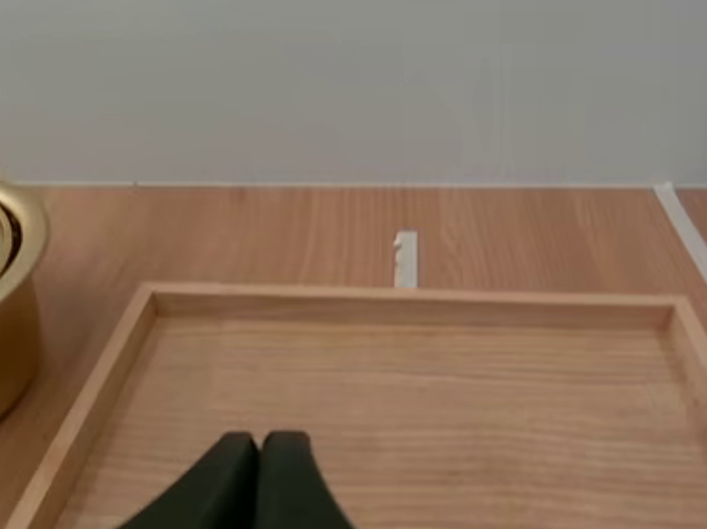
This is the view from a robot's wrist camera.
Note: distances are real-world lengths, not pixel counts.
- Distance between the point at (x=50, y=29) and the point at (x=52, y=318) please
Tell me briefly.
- Estimated: 18.5 centimeters.
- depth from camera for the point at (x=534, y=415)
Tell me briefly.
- Roughly 30.1 centimeters from the viewpoint.
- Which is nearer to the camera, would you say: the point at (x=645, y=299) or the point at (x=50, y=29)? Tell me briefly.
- the point at (x=645, y=299)
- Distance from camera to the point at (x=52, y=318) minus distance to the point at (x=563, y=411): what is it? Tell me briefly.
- by 7.7 centimeters
